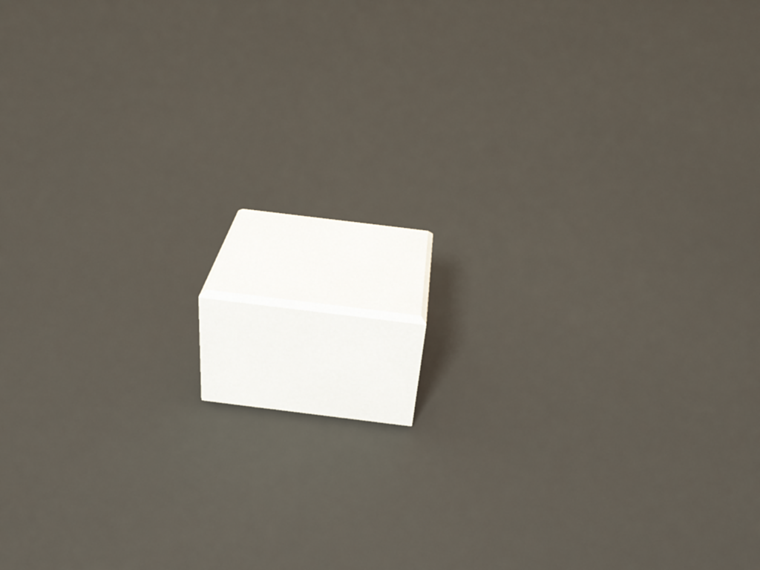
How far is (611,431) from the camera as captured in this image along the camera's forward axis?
20.1 centimetres

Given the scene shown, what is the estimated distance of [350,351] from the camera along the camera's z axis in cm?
18.5

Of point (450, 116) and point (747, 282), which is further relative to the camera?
point (450, 116)

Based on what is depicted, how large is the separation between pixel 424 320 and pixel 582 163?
160 mm

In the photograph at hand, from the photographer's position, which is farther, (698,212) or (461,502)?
(698,212)

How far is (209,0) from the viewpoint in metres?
0.439

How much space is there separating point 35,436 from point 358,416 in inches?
2.61

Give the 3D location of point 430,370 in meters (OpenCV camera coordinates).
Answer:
(0.012, 0.020, 0.213)

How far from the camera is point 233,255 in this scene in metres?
0.193

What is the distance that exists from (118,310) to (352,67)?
0.627 feet

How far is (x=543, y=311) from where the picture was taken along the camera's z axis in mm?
238

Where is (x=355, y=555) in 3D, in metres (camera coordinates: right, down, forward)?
(-0.005, 0.050, 0.166)

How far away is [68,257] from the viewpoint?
24.0cm

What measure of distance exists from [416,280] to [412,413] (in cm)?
2.9

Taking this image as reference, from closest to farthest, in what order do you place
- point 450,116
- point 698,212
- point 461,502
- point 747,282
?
point 461,502
point 747,282
point 698,212
point 450,116

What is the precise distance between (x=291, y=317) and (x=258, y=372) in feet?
0.054

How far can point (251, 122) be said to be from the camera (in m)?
0.323

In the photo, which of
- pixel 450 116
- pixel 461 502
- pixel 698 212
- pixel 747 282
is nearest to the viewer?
pixel 461 502

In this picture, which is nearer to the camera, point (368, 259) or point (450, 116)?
point (368, 259)

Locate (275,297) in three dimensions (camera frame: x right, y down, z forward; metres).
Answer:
(-0.021, 0.002, 0.181)

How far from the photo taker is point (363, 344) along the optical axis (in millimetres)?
184

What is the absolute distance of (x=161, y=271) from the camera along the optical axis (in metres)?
0.238
